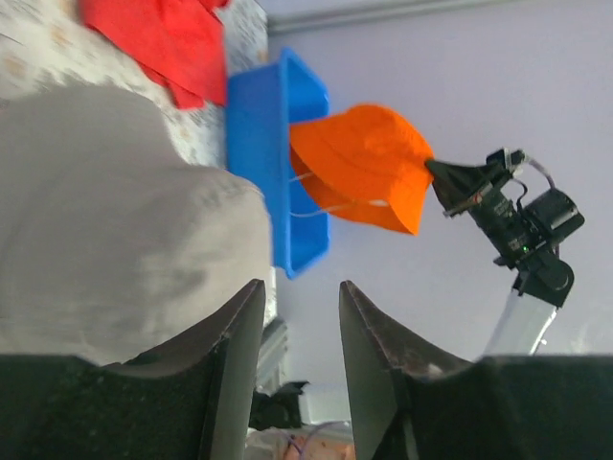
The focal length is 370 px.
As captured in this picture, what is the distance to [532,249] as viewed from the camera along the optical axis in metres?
0.554

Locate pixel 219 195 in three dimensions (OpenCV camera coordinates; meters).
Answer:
(-0.053, -0.024, 0.220)

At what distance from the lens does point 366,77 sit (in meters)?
0.854

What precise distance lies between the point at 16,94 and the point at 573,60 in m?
0.919

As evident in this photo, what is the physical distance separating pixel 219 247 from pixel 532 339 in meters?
0.531

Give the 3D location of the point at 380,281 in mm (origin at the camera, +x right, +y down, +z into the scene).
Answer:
(176, 112, 916)

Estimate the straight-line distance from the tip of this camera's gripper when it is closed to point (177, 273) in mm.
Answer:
77

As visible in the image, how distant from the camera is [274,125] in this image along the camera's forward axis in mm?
613

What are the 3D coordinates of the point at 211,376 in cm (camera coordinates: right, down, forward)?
(-1.8, 2.6, 6.8)

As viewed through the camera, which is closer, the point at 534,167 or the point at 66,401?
the point at 66,401

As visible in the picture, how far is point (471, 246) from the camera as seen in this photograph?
2.778ft

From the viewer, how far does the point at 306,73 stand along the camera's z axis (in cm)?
71.2

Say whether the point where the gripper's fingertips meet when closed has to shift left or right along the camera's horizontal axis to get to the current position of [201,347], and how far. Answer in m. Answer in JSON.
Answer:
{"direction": "left", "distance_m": 0.019}

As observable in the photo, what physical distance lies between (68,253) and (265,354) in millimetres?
729

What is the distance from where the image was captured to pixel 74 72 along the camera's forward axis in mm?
372

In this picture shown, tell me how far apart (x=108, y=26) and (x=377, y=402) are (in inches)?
18.28

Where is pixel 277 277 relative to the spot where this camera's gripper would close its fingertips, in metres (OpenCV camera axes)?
(-0.081, 0.092, 0.844)

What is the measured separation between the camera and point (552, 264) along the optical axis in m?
0.538

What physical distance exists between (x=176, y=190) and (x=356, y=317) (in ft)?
0.478

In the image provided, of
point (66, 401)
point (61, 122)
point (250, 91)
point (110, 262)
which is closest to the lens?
point (66, 401)

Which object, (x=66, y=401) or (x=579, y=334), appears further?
(x=579, y=334)

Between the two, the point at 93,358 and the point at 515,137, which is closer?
the point at 93,358

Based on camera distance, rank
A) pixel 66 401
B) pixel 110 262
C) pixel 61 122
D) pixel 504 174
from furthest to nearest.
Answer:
pixel 504 174, pixel 61 122, pixel 110 262, pixel 66 401

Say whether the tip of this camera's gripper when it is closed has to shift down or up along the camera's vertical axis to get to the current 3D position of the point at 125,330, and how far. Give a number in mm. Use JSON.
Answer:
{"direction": "down", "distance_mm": 29}

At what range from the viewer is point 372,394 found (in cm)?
7.6

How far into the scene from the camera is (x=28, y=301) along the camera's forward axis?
7.37 inches

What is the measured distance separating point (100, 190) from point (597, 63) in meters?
0.921
